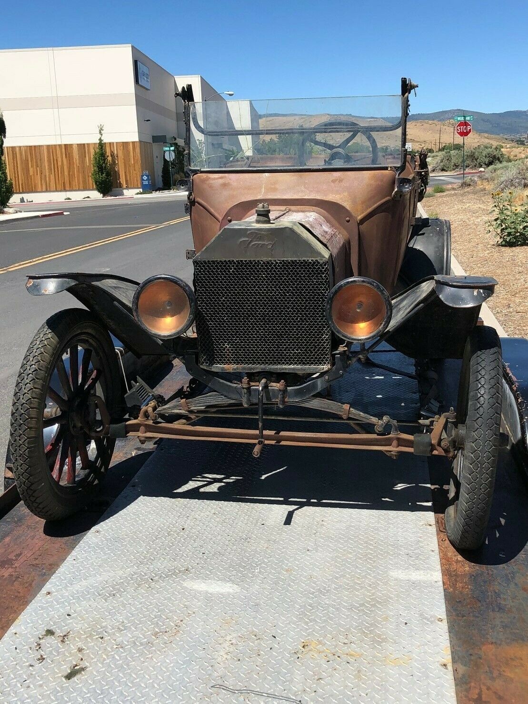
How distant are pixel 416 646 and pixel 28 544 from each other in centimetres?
179

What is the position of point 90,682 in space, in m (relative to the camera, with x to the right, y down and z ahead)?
(-0.59, 1.13, 2.19)

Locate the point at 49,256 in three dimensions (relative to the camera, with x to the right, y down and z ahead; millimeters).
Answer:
(-4181, -1854, 12500)

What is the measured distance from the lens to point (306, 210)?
11.9 feet

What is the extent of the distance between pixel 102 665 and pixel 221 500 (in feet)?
3.96

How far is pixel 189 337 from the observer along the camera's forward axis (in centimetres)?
316

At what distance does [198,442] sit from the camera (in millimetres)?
4078

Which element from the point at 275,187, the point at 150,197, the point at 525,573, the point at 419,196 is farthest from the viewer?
the point at 150,197

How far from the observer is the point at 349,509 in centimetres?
328

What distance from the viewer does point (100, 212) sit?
26266 mm

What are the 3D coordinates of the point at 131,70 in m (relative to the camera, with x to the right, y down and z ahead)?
(-7.80, -16.57, 37.81)

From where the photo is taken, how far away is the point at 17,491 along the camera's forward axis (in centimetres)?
339

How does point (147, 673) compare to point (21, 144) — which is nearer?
point (147, 673)

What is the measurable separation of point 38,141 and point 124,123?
210 inches

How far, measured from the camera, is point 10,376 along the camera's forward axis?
5348 mm

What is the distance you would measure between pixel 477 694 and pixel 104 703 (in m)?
1.22

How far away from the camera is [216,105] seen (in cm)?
441

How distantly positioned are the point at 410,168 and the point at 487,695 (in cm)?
337

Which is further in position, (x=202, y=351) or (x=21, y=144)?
(x=21, y=144)

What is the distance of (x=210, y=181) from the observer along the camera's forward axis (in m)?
4.07

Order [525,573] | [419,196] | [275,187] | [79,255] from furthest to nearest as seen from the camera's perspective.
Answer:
[79,255]
[419,196]
[275,187]
[525,573]

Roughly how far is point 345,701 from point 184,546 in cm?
112

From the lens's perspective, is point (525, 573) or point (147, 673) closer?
point (147, 673)
